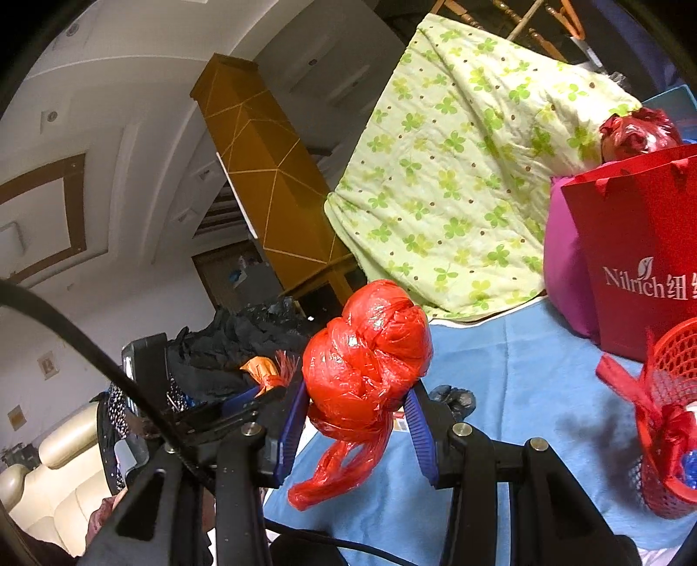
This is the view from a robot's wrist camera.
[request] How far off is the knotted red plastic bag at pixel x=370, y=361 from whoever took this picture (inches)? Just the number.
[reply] 4.1
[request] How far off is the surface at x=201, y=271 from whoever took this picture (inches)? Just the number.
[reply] 159.7
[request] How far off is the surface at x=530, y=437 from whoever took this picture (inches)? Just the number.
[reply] 12.3
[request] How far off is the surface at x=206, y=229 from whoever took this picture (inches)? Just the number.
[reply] 154.5
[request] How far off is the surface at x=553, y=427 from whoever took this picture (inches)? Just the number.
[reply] 11.7
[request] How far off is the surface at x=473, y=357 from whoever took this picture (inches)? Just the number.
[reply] 26.0
